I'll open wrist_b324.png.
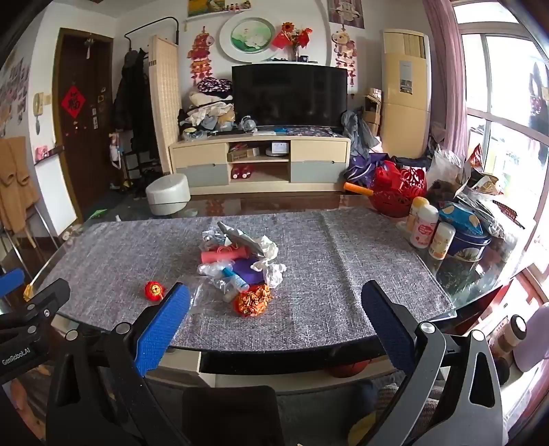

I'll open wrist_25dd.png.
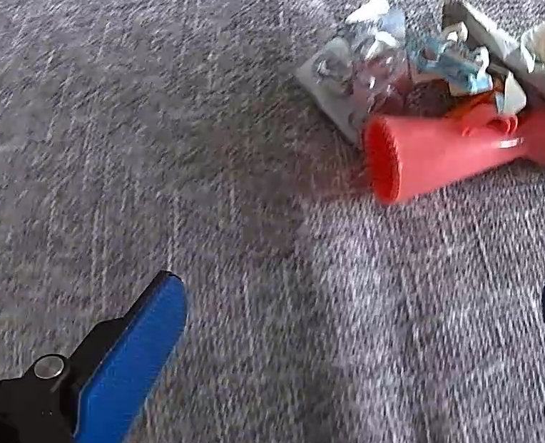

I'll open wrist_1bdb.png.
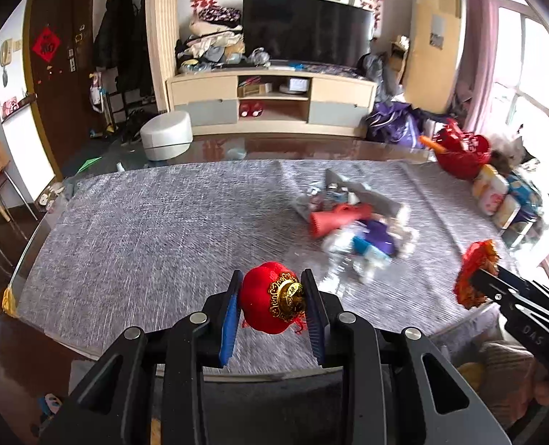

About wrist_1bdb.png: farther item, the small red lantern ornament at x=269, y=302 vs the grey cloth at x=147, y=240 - The grey cloth
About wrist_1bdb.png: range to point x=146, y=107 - 1.531 m
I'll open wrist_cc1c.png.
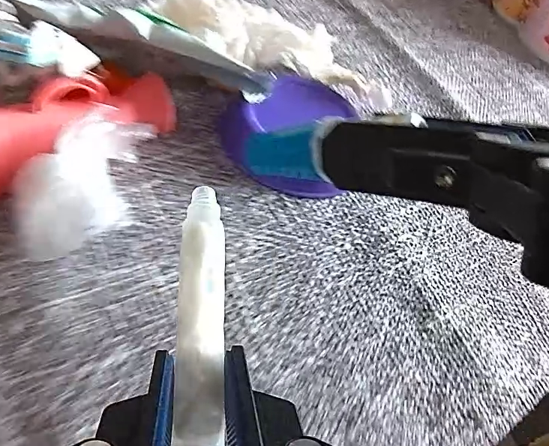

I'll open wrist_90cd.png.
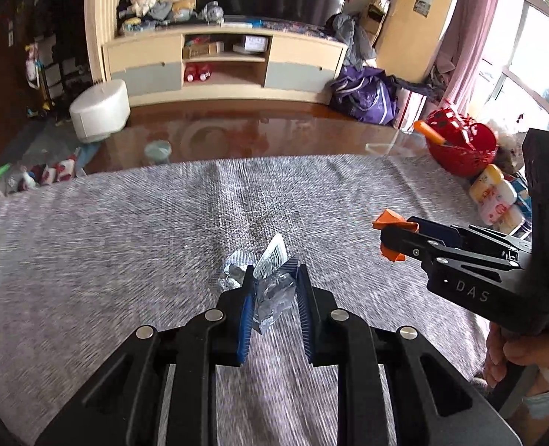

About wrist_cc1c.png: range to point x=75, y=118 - 0.157 m
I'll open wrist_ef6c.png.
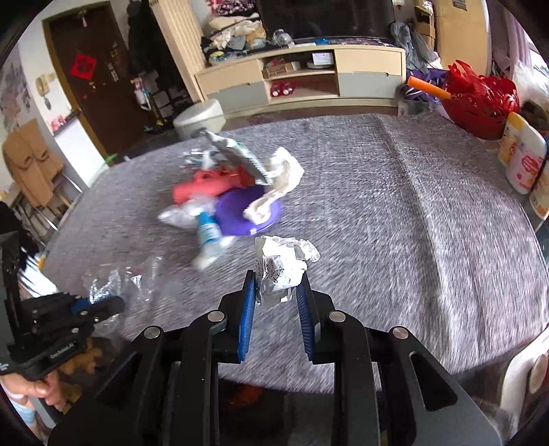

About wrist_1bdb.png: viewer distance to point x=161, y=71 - 1.065 m
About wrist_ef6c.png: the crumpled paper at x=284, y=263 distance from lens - 0.099 m
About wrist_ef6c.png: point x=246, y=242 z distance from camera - 0.209 m
